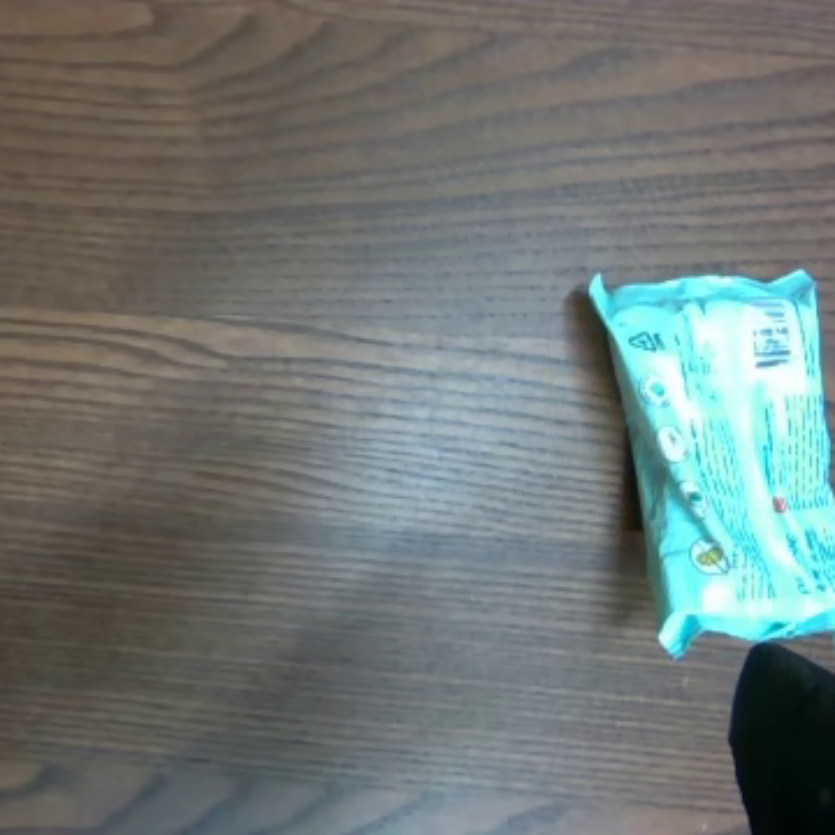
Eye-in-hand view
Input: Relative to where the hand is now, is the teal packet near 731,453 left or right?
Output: right
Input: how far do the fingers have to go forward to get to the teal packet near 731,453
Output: 14.9 cm
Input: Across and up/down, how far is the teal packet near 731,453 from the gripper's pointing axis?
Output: right: 13.6 cm, down: 4.8 cm
